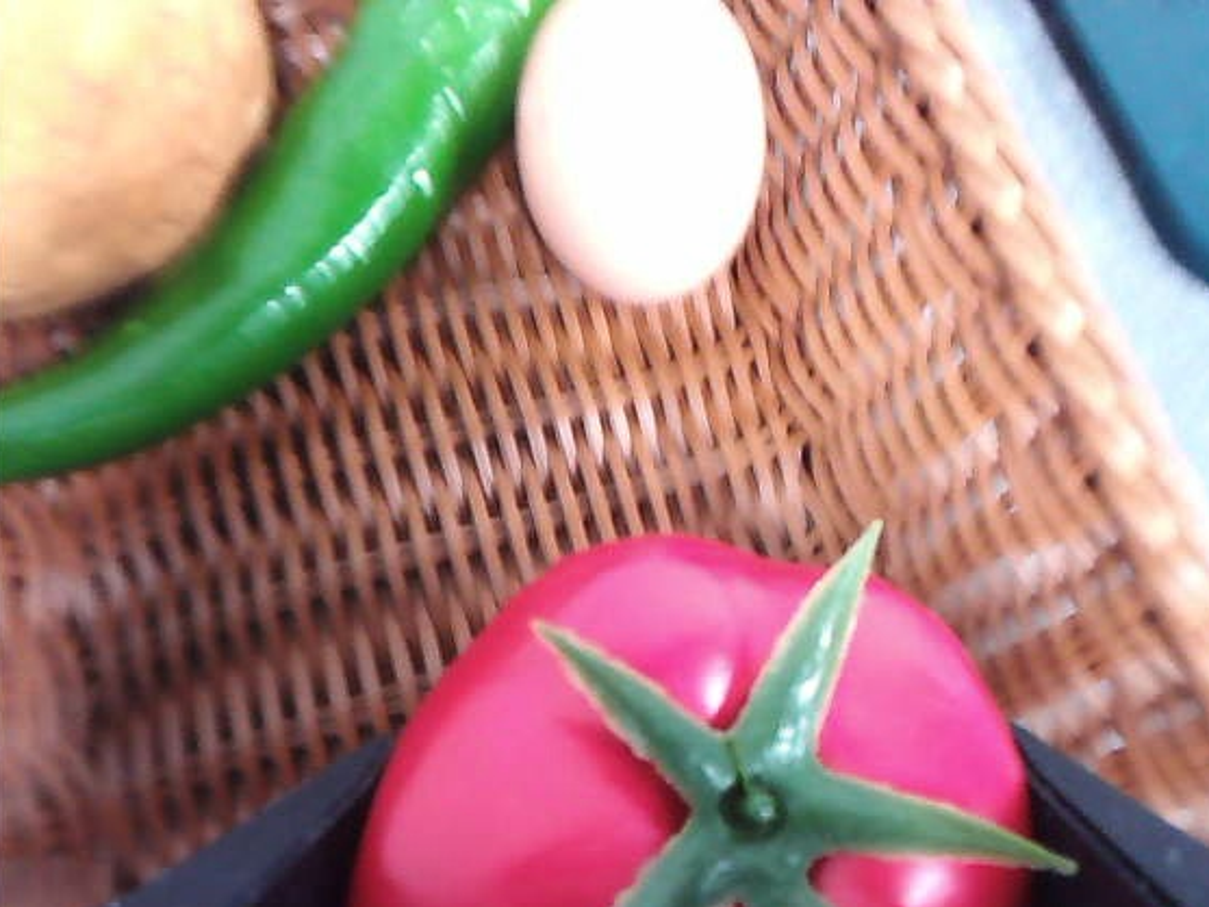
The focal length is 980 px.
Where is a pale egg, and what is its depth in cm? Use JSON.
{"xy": [643, 131], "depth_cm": 16.5}
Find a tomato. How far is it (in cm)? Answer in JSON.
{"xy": [706, 806], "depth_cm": 9.9}
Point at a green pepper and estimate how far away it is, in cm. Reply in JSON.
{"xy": [317, 218], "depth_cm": 16.8}
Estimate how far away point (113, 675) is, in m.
0.166
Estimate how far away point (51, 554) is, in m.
0.166
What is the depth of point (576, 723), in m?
0.106
